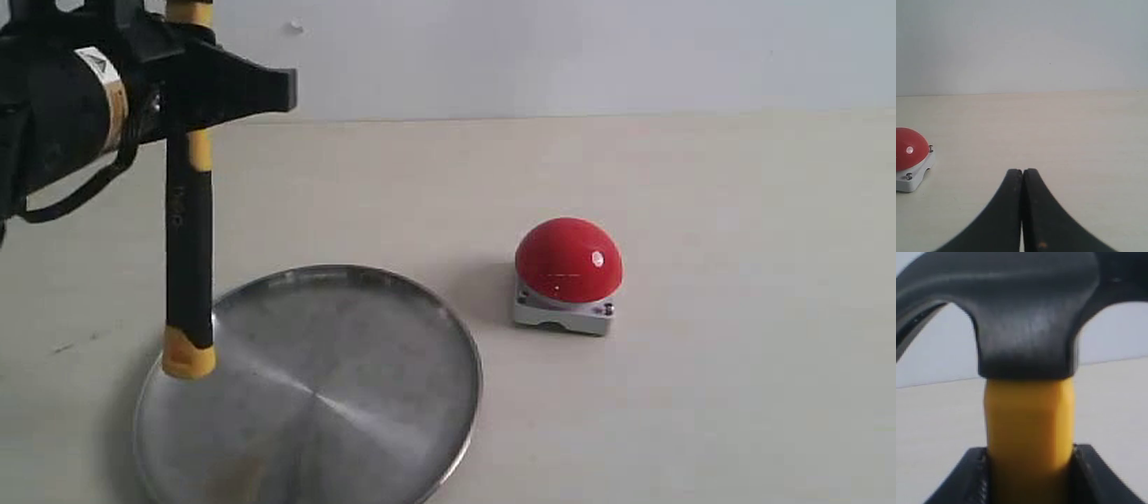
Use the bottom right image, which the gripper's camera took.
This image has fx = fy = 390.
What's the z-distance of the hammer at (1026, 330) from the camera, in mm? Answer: Roughly 91 mm
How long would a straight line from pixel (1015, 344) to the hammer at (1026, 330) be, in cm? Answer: Roughly 0.4 cm
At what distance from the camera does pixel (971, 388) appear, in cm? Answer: Roughly 54.3 cm
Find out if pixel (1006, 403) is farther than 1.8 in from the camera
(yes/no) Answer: Yes
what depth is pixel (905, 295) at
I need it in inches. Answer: Roughly 3.7 in
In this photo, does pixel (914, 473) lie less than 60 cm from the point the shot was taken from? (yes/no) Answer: Yes
